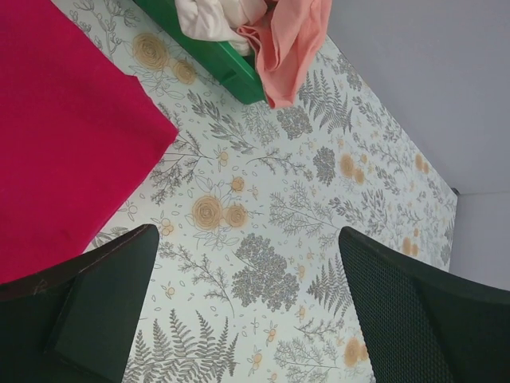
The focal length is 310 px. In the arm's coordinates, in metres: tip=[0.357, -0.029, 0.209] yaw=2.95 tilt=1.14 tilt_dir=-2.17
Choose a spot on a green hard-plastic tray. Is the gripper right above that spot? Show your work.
Green hard-plastic tray: pixel (219, 60)
Spot straight below the gripper: (116, 230)
Offset right in the image ≈ 0.087 m
Offset up in the image ≈ 0.183 m
Image right, in the arm's axes = (cos(yaw), sin(yaw)) = (cos(2.95), sin(2.95)) = (-0.982, 0.190)
Image up, in the arm's axes = (-sin(yaw), cos(yaw)) = (-0.190, -0.982)
Move = offset right × image right + offset up × image up = 0.087 × (-0.982, 0.190) + 0.183 × (-0.190, -0.982) = (-0.120, -0.163) m
New position = tip + move = (0.357, -0.029) + (-0.120, -0.163) = (0.237, -0.192) m
Length of the move = √((-0.120)² + (-0.163)²) = 0.202 m
Lined up (within 0.02 m)? 0.202 ≥ 0.02, so no
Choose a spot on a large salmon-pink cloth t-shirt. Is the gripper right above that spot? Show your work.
Large salmon-pink cloth t-shirt: pixel (291, 41)
Spot straight below the gripper: (116, 230)
Offset right in the image ≈ 0.137 m
Offset up in the image ≈ 0.198 m
Image right, in the arm's axes = (cos(yaw), sin(yaw)) = (cos(2.95), sin(2.95)) = (-0.982, 0.190)
Image up, in the arm's axes = (-sin(yaw), cos(yaw)) = (-0.190, -0.982)
Move = offset right × image right + offset up × image up = 0.137 × (-0.982, 0.190) + 0.198 × (-0.190, -0.982) = (-0.172, -0.168) m
New position = tip + move = (0.357, -0.029) + (-0.172, -0.168) = (0.185, -0.197) m
Length of the move = √((-0.172)² + (-0.168)²) = 0.240 m
Lined up (within 0.02 m)? 0.240 ≥ 0.02, so no
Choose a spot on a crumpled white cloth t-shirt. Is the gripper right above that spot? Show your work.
Crumpled white cloth t-shirt: pixel (211, 16)
Spot straight below the gripper: (116, 230)
Offset right in the image ≈ 0.046 m
Offset up in the image ≈ 0.190 m
Image right, in the arm's axes = (cos(yaw), sin(yaw)) = (cos(2.95), sin(2.95)) = (-0.982, 0.190)
Image up, in the arm's axes = (-sin(yaw), cos(yaw)) = (-0.190, -0.982)
Move = offset right × image right + offset up × image up = 0.046 × (-0.982, 0.190) + 0.190 × (-0.190, -0.982) = (-0.081, -0.178) m
New position = tip + move = (0.357, -0.029) + (-0.081, -0.178) = (0.276, -0.207) m
Length of the move = √((-0.081)² + (-0.178)²) = 0.196 m
Lined up (within 0.02 m)? 0.196 ≥ 0.02, so no
